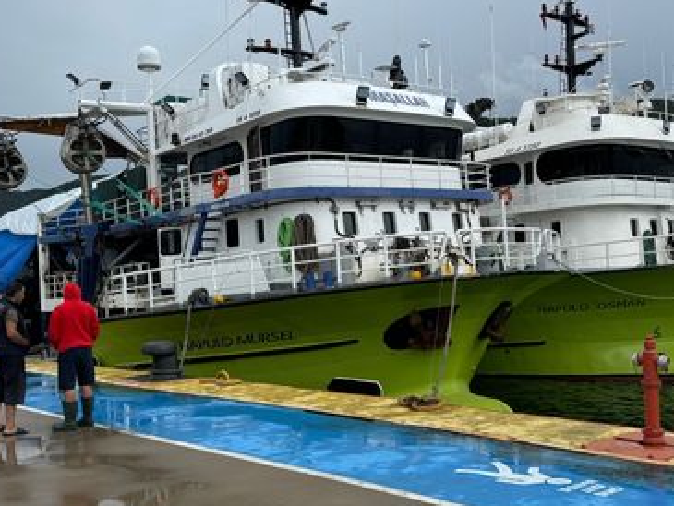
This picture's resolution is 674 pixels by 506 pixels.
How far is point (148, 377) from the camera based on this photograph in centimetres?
1347

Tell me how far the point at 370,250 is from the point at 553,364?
28.0 ft

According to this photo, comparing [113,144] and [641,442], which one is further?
[113,144]

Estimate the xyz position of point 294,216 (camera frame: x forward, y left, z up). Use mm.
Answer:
(14897, 738, 634)

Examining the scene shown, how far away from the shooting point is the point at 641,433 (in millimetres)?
7047

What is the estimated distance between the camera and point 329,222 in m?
14.9

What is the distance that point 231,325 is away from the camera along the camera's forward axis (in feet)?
45.5

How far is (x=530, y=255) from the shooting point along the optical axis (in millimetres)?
14083

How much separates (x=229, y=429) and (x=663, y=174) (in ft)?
55.7

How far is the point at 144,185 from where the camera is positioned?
20.6 metres

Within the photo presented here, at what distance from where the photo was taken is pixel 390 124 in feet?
52.9

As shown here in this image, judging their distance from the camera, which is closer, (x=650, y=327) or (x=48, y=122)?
(x=650, y=327)

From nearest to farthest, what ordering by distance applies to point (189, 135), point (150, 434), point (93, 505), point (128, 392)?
point (93, 505), point (150, 434), point (128, 392), point (189, 135)

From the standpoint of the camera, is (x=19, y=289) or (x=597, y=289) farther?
(x=597, y=289)

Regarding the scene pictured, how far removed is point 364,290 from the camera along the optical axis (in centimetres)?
1249

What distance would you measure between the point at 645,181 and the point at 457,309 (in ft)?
35.7

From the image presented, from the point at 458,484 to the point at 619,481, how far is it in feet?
3.75

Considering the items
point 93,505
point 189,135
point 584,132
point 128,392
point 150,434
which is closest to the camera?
point 93,505

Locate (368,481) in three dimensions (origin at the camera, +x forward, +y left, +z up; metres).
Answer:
(6.32, -0.24, -1.71)

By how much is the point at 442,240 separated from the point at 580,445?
21.4 feet

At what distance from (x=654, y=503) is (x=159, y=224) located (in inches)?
527

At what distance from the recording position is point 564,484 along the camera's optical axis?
232 inches

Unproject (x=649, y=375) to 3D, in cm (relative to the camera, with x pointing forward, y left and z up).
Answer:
(667, -252, -99)
